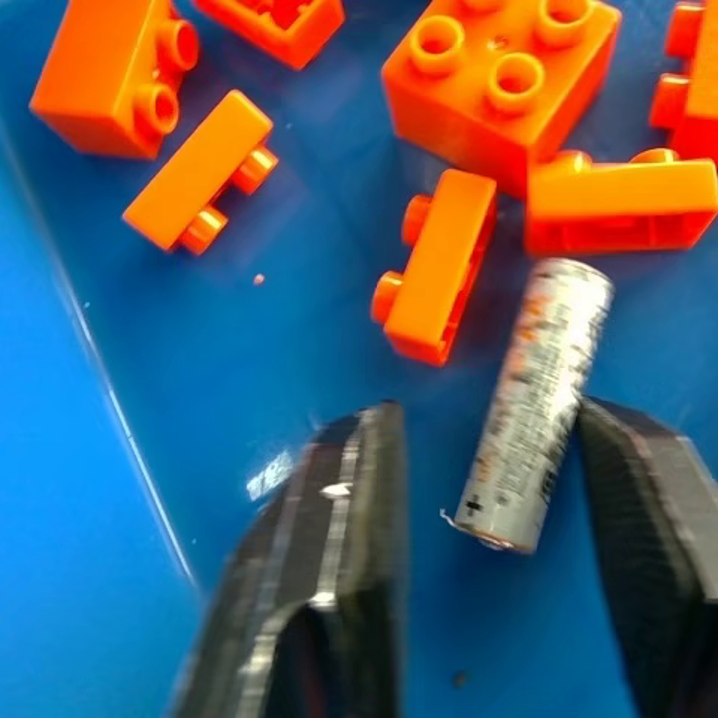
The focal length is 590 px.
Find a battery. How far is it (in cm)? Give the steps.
Position in the image: (566, 302)
Endpoints: (491, 544), (579, 262)
Apparent size = √((579 - 491)² + (544 - 262)²) = 295 px
Physical size ≈ 4.9 cm
Distance from the camera = focal length · physical size / apparent size = 590 · 4.9 / 295 = 9.8 cm
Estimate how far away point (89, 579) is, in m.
0.101
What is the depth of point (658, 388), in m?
0.107
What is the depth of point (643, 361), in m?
0.108
